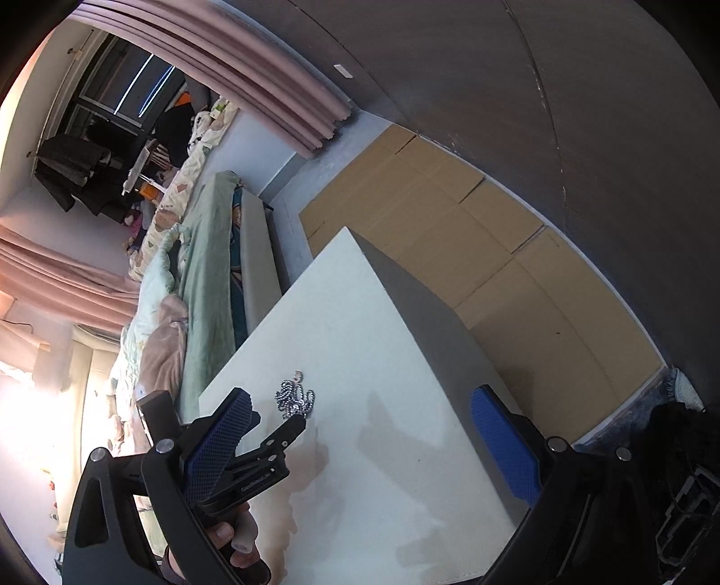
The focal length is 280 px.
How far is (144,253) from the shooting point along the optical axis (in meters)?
1.566

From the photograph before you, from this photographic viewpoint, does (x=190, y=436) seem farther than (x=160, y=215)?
No

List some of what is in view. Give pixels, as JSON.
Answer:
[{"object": "chain", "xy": [295, 400]}]

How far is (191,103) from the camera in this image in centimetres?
141.7

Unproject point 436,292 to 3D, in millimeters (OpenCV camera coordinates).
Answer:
(207, -42, 726)

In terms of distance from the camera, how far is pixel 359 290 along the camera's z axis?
27.5cm

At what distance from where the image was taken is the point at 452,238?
0.747 metres

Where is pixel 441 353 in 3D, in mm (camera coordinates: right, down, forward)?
(72, 40, 235)

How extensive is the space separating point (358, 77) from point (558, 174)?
3.045 ft

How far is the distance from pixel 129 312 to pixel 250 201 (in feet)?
4.919

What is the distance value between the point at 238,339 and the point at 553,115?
861 millimetres

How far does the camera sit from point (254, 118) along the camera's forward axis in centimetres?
115.6

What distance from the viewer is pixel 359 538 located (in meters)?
0.183

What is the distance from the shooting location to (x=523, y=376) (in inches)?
20.23

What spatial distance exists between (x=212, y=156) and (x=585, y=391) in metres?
1.976

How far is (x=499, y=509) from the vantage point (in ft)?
0.416

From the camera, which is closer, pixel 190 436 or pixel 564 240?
pixel 190 436

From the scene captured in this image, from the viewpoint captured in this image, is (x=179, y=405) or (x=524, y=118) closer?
(x=524, y=118)
